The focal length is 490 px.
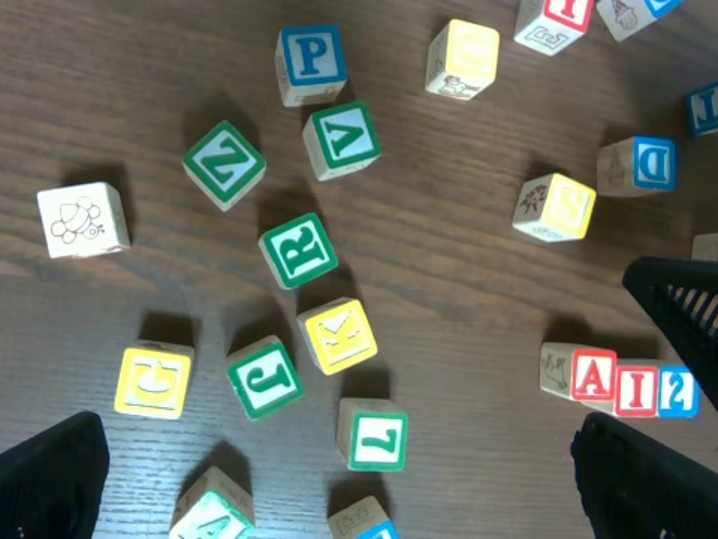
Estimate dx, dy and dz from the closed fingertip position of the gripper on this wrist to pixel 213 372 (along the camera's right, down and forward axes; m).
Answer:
(-0.073, 0.021, 0.161)

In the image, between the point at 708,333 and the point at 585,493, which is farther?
the point at 708,333

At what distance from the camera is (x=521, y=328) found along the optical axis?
0.305 m

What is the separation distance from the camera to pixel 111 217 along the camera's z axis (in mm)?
216

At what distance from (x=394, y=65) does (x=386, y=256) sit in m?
0.113

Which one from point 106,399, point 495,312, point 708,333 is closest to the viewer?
point 708,333

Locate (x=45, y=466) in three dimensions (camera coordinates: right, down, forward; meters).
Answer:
(-0.051, 0.032, 0.076)

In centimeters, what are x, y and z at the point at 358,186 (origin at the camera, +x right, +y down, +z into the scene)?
(-0.1, -4.7, 27.9)

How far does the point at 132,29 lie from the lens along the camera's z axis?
0.248m

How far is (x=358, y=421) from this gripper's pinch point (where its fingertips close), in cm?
15.6

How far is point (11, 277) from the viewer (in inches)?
9.10

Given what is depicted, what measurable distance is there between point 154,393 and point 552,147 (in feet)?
0.891

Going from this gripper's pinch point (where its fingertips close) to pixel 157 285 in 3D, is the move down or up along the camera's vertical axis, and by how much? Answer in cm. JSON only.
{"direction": "up", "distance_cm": 2.6}

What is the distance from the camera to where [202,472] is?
254mm

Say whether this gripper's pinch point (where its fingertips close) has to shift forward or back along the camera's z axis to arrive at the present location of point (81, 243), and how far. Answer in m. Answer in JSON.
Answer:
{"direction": "forward", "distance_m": 0.117}

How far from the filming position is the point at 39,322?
0.769 feet

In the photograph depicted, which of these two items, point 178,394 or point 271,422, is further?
point 271,422

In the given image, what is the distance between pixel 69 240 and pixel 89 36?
0.367 ft

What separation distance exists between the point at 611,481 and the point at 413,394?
0.205 meters

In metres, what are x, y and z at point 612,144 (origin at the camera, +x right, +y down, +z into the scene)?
(0.157, -0.078, 0.308)

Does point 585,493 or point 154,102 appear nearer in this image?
point 585,493

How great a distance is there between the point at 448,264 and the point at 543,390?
101 mm

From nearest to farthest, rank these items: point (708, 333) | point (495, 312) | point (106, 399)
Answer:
point (708, 333), point (106, 399), point (495, 312)

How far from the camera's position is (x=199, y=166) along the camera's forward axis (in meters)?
0.227

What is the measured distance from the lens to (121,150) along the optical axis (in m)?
0.246

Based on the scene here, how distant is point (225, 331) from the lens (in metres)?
0.258

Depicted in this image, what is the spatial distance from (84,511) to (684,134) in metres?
0.397
